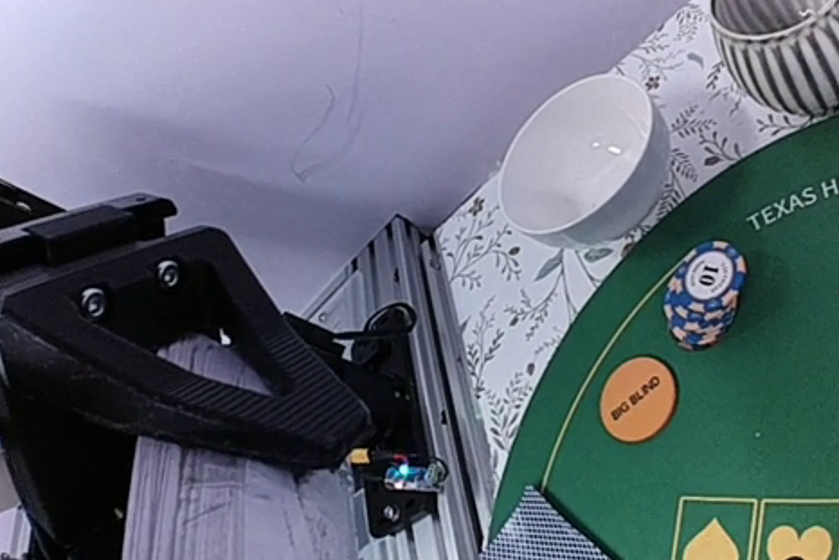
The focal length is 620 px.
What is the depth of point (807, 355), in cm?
27.7
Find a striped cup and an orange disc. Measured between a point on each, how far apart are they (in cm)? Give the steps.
Striped cup: at (802, 27), depth ≈ 26.4 cm
Orange disc: at (638, 400), depth ≈ 33.3 cm
Gap across the image ≈ 20.8 cm
Depth gap = 33.3 - 26.4 = 6.9 cm
Total distance = √(gap across the image² + depth gap²) = √(20.8² + 6.9²) = 21.9 cm
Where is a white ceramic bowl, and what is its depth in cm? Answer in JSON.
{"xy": [586, 162], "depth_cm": 40.7}
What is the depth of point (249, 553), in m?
0.077
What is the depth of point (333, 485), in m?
0.107
